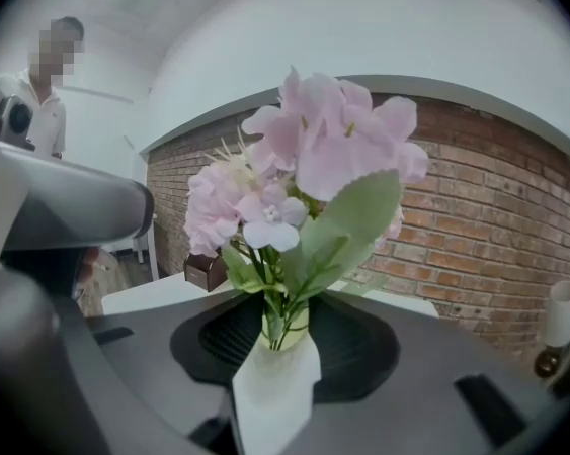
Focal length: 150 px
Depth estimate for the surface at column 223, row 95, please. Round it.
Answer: I'd estimate 53 centimeters.
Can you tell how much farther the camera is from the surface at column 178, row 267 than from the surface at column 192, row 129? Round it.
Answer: Looks like 27 centimeters.
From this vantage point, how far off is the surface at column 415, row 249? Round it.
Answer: Somewhere near 40 centimeters.
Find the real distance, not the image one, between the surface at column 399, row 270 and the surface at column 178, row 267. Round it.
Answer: Just about 147 centimeters.
